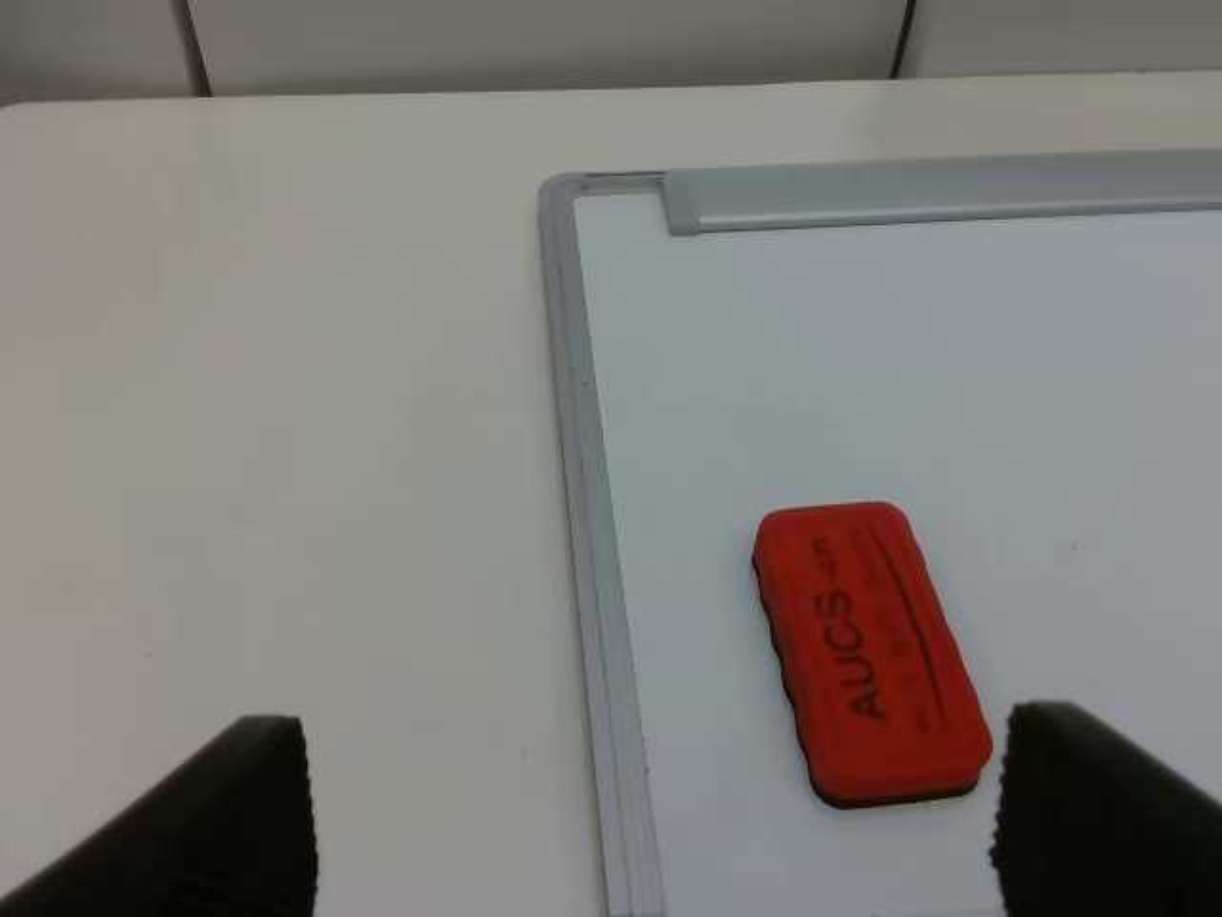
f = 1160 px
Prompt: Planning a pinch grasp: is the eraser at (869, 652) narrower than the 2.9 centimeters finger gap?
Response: no

